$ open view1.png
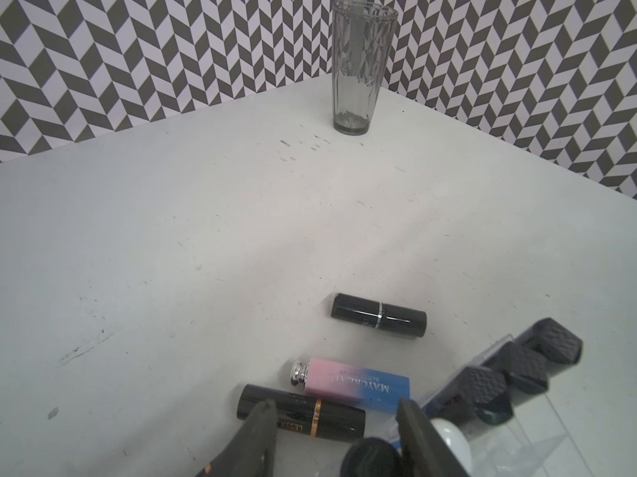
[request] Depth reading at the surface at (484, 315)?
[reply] 23.5 cm
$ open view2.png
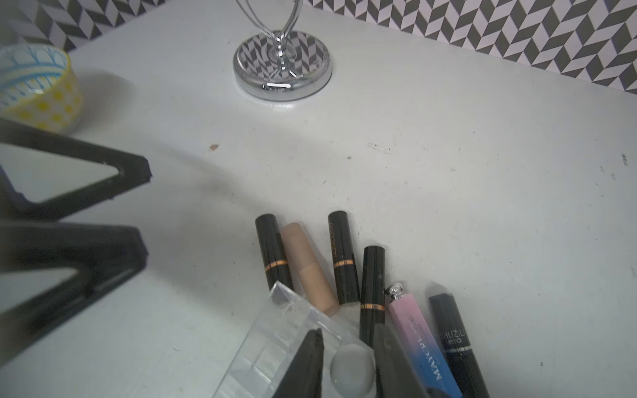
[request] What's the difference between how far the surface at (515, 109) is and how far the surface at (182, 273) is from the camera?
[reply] 13.4 cm
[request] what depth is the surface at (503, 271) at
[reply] 21.5 cm
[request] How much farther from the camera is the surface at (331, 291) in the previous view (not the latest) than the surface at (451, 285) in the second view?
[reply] 3.3 cm
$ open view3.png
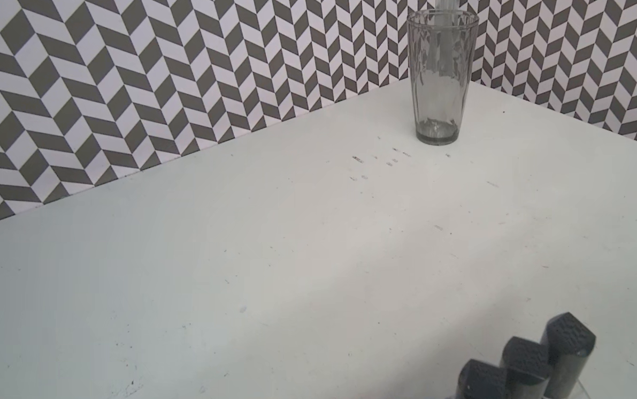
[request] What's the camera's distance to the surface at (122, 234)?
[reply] 40.7 cm
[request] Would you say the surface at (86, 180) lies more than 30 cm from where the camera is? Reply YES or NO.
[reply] YES
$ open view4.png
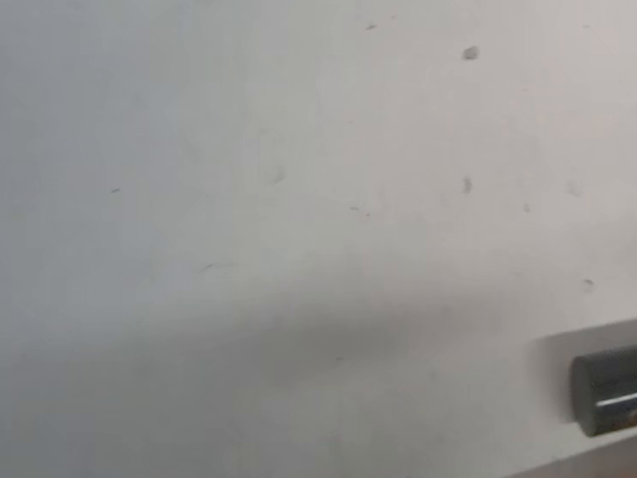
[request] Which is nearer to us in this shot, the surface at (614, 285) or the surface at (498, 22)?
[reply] The surface at (614, 285)
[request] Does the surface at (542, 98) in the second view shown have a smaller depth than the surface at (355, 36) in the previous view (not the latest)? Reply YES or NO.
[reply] YES
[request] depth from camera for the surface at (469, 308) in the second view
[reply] 19.8 cm
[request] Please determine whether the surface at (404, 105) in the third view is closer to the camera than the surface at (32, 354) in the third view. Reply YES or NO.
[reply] NO
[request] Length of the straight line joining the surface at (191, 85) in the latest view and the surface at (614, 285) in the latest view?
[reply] 14.1 cm
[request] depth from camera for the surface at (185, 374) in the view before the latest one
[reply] 27.4 cm
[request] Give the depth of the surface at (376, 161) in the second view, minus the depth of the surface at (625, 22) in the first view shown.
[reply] -8.6 cm
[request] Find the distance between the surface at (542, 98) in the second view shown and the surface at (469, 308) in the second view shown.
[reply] 35.9 cm
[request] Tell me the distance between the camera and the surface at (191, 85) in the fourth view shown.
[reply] 19.8 cm
